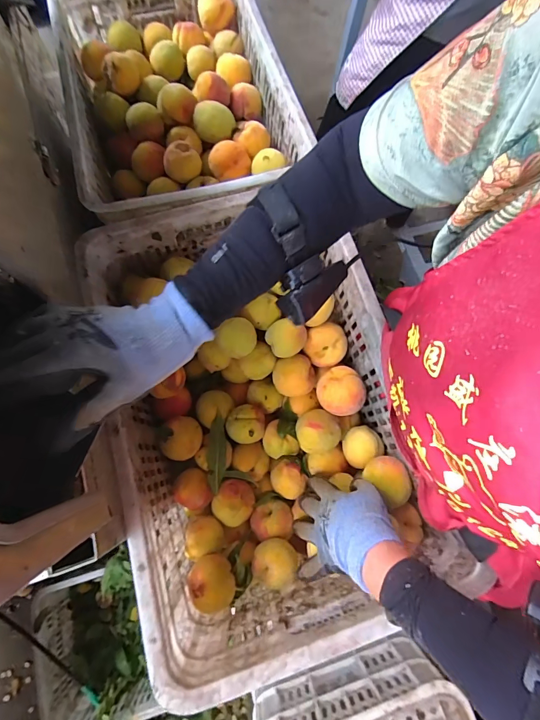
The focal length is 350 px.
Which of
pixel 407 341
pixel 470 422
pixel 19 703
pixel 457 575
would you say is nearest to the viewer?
pixel 470 422

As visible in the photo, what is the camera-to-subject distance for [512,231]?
0.194 m

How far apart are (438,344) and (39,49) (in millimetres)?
785

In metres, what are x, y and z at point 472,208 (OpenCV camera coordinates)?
(0.129, -0.097, 0.223)

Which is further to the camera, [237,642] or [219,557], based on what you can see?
[219,557]

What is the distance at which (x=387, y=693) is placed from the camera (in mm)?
634

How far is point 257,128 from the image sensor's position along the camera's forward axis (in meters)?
0.606

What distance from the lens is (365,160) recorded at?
262 millimetres

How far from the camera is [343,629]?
0.365 meters

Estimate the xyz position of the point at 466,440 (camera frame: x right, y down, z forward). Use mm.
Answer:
(125, 50, 233)

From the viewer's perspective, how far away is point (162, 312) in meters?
0.268

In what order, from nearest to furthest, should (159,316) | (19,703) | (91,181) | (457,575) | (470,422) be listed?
(470,422), (159,316), (457,575), (91,181), (19,703)

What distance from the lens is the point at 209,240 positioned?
1.750 ft

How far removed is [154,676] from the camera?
1.131 ft

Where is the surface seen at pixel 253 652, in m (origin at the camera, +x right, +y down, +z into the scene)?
(-0.018, 0.299, 0.378)

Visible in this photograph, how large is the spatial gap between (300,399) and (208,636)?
1.055 ft

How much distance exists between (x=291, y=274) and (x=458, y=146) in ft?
0.471

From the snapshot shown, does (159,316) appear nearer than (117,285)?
Yes

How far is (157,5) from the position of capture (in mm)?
706

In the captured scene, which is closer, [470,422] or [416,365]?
[470,422]

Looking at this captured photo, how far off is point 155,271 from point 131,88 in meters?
0.354

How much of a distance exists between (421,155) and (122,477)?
0.396 meters

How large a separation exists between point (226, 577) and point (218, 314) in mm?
388
